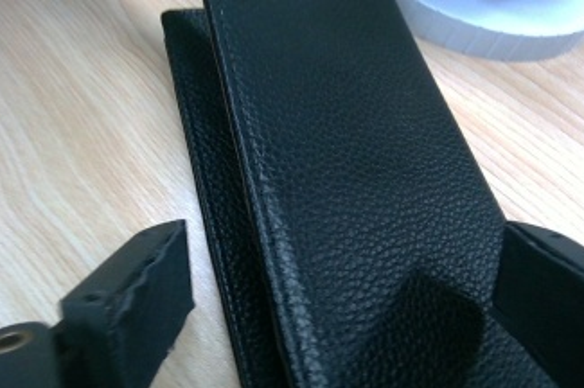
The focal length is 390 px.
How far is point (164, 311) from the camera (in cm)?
7.7
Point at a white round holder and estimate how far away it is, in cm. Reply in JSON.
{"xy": [511, 31], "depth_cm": 17.3}
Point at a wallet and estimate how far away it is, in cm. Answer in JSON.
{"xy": [354, 220], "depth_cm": 9.1}
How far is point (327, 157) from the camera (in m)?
0.10
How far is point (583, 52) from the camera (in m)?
0.20
